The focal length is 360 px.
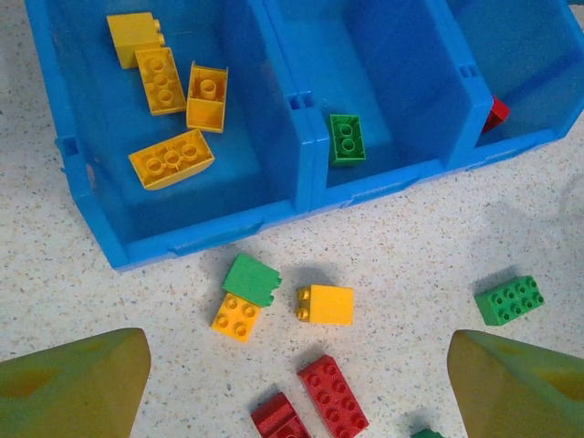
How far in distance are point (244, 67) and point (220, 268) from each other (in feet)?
0.58

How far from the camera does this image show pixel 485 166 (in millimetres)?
416

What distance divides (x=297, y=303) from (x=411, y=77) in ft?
0.79

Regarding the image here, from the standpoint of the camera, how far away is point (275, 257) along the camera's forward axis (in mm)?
330

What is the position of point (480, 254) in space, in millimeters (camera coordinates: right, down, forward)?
(205, 39, 384)

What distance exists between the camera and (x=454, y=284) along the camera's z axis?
367mm

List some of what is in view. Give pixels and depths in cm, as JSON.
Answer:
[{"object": "green brick", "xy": [252, 278], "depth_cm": 29.0}]

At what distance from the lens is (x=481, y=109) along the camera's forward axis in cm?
29.1

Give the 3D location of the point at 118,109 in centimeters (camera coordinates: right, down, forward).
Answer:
(-16.0, -10.0, 32.4)

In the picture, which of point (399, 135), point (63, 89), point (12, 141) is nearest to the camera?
point (63, 89)

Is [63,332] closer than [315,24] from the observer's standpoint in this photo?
Yes

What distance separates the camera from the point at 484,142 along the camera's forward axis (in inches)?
16.49

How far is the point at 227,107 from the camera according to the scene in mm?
350

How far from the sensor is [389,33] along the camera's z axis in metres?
0.35

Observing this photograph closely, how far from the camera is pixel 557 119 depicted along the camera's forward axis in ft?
1.21

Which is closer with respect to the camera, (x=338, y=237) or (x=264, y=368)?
(x=264, y=368)

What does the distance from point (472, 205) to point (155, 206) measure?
334 mm

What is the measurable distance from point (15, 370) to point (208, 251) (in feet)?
0.82
